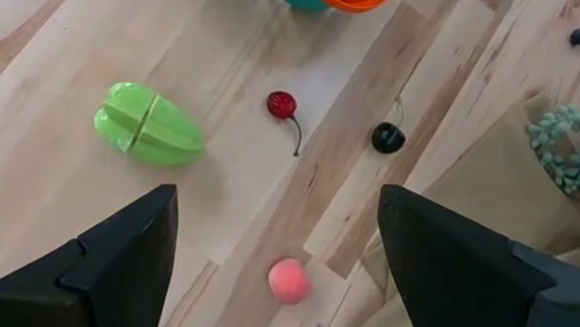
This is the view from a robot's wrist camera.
Q1. Looking from the camera, where would a wedge on the red cherry at (282, 106) stop it from drifting sideways into the dark ball at (388, 136), right or left?
1. right 2. left
A1. 1.

Q2. Shifting my gaze from the pink ball at (291, 286) to the dark ball at (388, 136) in this shot, do my eyes move left or right?
1. left 2. right
A2. 2.

Q3. If you covered the half of the photo that doesn't show the part of the tan cloth at (499, 188), which half would stay visible, left or right?
1. left 2. right
A3. 2.

